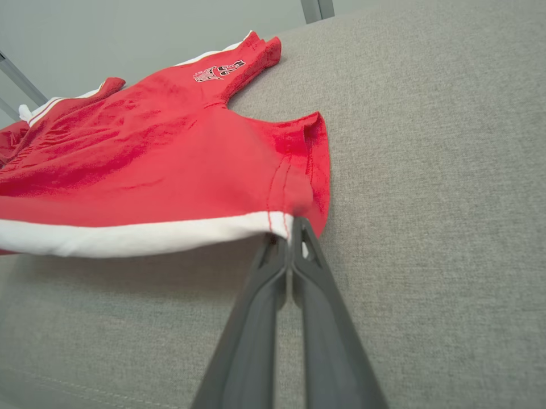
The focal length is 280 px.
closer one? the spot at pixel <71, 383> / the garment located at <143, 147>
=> The spot at pixel <71, 383>.
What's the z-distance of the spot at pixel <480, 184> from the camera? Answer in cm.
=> Around 13.9 centimetres.
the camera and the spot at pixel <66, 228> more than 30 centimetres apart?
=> No.
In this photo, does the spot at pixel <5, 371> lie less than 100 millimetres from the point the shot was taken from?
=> No.
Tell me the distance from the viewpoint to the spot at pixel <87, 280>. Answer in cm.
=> Around 21.0 centimetres.
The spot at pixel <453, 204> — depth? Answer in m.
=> Around 0.139 metres.
